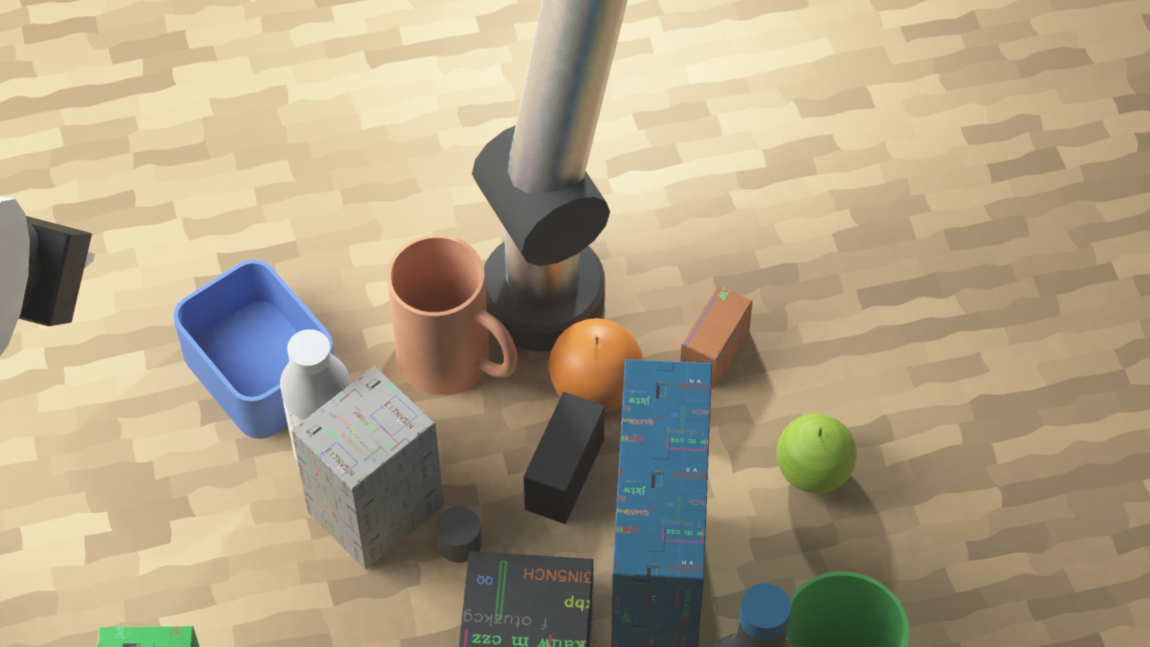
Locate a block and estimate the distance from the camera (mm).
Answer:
(564, 457), 1841 mm

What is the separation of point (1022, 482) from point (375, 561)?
49.1 centimetres

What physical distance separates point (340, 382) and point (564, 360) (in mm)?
180

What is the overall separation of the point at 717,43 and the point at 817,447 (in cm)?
43.0

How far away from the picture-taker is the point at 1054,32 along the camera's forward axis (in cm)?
211.8

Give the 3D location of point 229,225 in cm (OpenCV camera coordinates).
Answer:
(-27.9, -7.9, 201.6)

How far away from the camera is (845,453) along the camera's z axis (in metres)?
1.85

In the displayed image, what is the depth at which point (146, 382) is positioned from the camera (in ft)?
6.36

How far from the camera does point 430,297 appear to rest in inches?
76.33

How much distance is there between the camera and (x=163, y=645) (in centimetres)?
160.1

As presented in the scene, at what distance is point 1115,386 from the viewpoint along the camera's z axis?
1.93 meters

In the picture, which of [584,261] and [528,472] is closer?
[528,472]

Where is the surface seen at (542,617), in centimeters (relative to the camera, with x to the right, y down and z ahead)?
(-2.4, 21.1, 178.8)

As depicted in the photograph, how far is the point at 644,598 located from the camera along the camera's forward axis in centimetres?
163.3

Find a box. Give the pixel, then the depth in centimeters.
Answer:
[369,466], 175.3 centimeters

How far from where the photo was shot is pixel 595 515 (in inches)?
73.79

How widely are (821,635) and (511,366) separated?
0.31 meters
